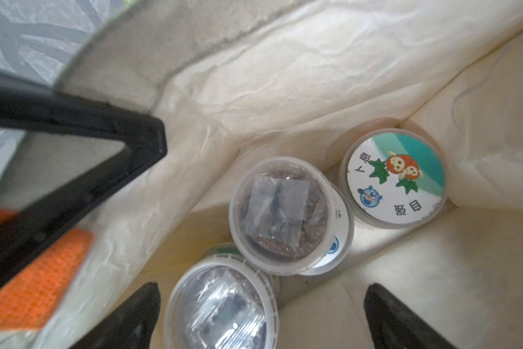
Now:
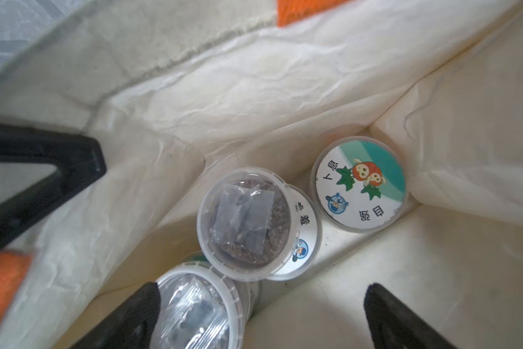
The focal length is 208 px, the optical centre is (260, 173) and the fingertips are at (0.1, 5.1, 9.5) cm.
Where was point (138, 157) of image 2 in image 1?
[189, 141]
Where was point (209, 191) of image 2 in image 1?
[241, 182]
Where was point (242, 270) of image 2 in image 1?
[277, 263]
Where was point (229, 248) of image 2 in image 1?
[262, 241]
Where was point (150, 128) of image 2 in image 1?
[201, 112]
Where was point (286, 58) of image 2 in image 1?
[352, 29]
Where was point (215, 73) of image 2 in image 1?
[277, 47]
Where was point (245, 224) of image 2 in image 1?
[278, 215]
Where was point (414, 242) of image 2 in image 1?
[449, 245]
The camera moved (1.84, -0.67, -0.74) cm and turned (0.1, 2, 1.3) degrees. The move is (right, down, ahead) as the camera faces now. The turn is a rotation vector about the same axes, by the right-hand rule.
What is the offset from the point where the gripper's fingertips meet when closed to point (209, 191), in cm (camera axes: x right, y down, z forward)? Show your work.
Match in image 1: (241, 182)
Lens distortion: small
Corrected for the turn = (241, 182) rotated by (-0.1, -2, -1.3) degrees = (234, 183)
Shift in x = 234 - 209 = 25 px
Pixels from centre = 234 - 260 = -26 px
Depth = (focal length * move right - pixels from centre * move ahead) / shift = (208 * 1.84 - (-26) * (-0.74)) / 25 = (382.72 - 19.24) / 25 = 363.48 / 25 = 14.5 cm
Right of the camera = (x - centre x) * depth / focal length = (209 - 260) * 14.5 / 208 = -3.6 cm
Down from the camera = (y - centre y) * depth / focal length = (191 - 173) * 14.5 / 208 = 1.3 cm
Offset = (right, down, depth) - fingertips = (-3.6, 1.3, 14.5) - (0.1, 5.1, 9.5) = (-3.7, -3.8, 5.0) cm
Is that point where the fingertips would close? no
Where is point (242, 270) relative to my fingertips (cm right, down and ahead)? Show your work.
Match in image 1: (277, 263)
Lens distortion: small
Corrected for the turn = (277, 263) rotated by (-0.1, -2, -1.3) degrees = (272, 263)
Shift in x = 272 - 242 = 30 px
Pixels from centre = 272 - 260 = 12 px
Depth = (focal length * move right - pixels from centre * move ahead) / shift = (208 * 1.84 - 12 * (-0.74)) / 30 = (382.72 - (-8.88)) / 30 = 391.6 / 30 = 13.1 cm
Right of the camera: about -1.1 cm
Down from the camera: about 5.7 cm
Offset = (right, down, depth) - fingertips = (-1.1, 5.7, 13.1) - (0.1, 5.1, 9.5) = (-1.2, 0.6, 3.6) cm
Is that point where the fingertips would close? no
